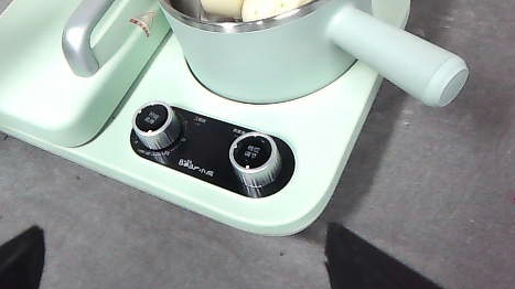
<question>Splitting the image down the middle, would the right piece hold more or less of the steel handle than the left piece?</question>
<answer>less</answer>
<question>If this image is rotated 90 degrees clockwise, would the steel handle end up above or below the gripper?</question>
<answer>above</answer>
